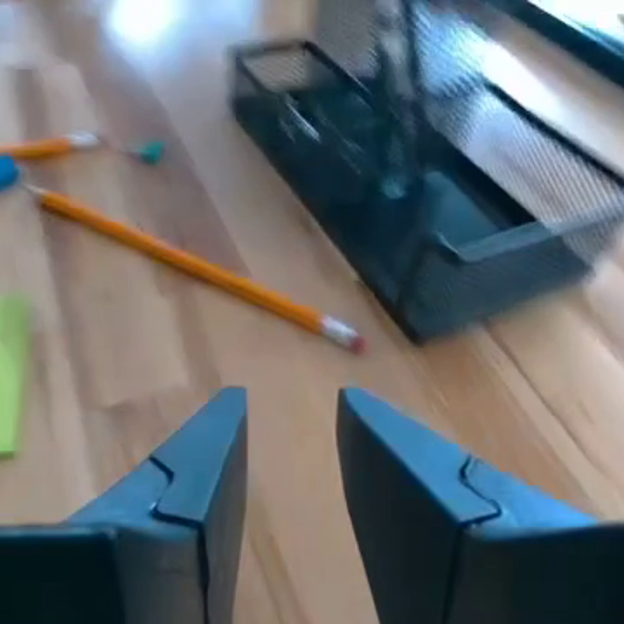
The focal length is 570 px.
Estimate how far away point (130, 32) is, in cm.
41.6
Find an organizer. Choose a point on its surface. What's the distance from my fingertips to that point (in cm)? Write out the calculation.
Where the fingertips would meet: pixel (301, 408), depth ≈ 10.9 cm
Organizer: pixel (444, 193), depth ≈ 30.4 cm
Ahead = object depth − fingertip depth = 30.4 − 10.9 = 19.5 cm
Right of the fingertips ≈ 9.6 cm
Down from the fingertips ≈ -8.3 cm
Distance = √(ahead² + right² + down²) = √(19.5² + 9.6² + (-8.3)²) = 23.3 cm
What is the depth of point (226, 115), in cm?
34.9
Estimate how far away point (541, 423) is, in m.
0.219
